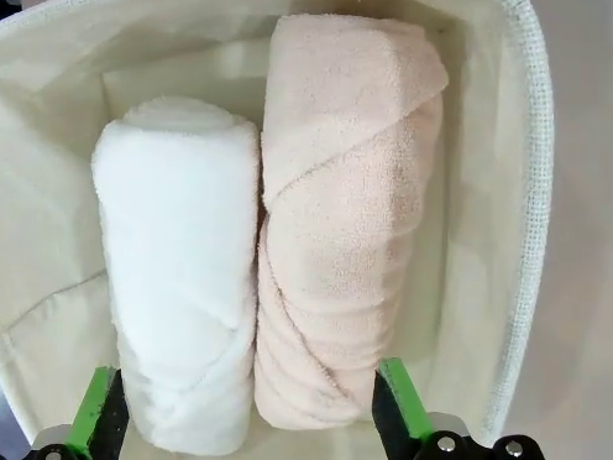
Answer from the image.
Next, the distance between the peach-pink towel near (336, 205) and the white towel near (178, 266). Answer in m. Roughly is fine.
=> 0.07
open gripper how much for the white towel near (178, 266)? Answer in m. Roughly is fine.
=> 0.07
